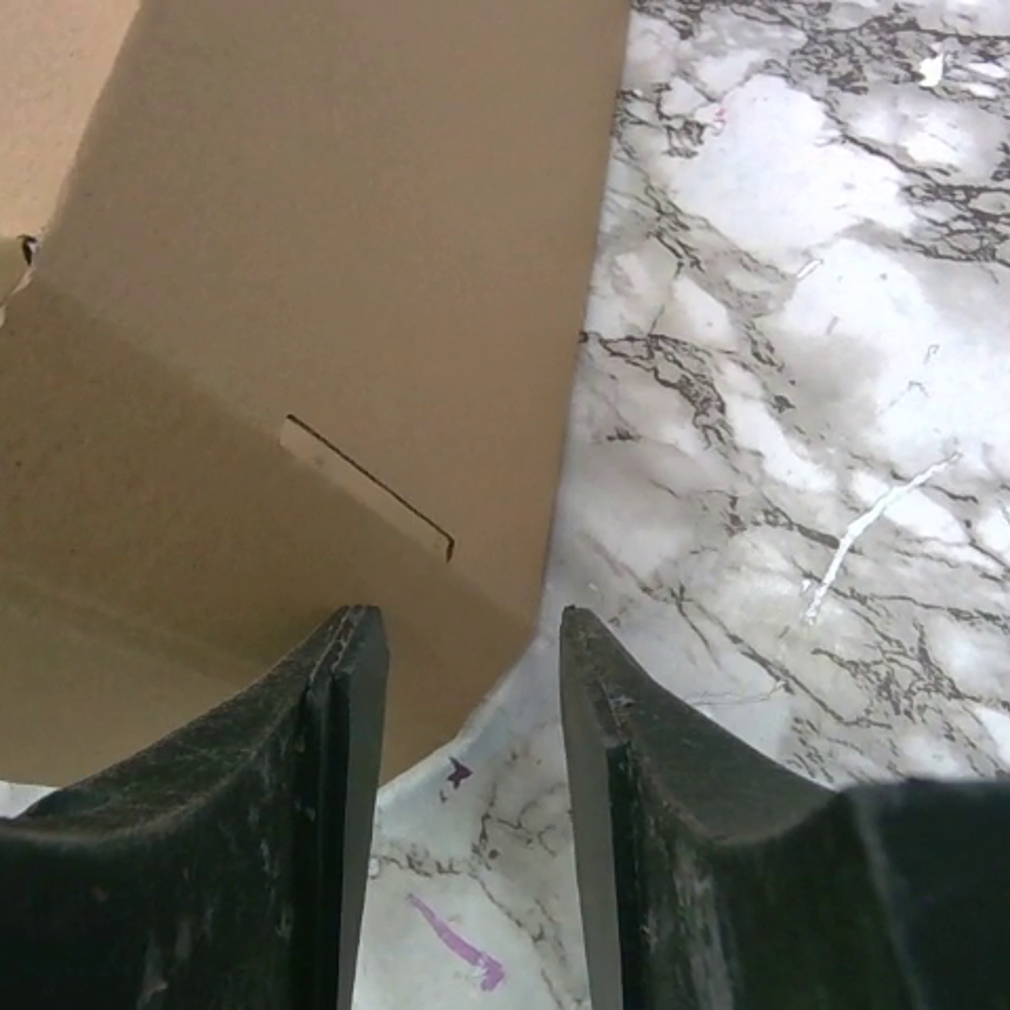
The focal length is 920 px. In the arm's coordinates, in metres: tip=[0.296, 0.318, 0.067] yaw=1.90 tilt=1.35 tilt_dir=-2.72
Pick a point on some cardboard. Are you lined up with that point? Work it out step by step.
Cardboard: at (226, 442)
Going straight down, the gripper lands at: (581, 701)
Gap right in the image ≈ -0.011 m
Gap up in the image ≈ 0.011 m
Image right, in the arm's axes = (cos(yaw), sin(yaw)) = (cos(1.90), sin(1.90)) = (-0.323, 0.946)
Image up, in the arm's axes = (-sin(yaw), cos(yaw)) = (-0.946, -0.323)
Move = gap right * image right + gap up * image up = -0.011 * (-0.323, 0.946) + 0.011 * (-0.946, -0.323) = (-0.007, -0.014) m
Target = tip + move = (0.296, 0.318) + (-0.007, -0.014) = (0.289, 0.304) m
Distance to move = sqrt((-0.007)^2 + (-0.014)^2) = 0.016 m
Lined up (within 0.02 m)? 0.016 < 0.02, so yes
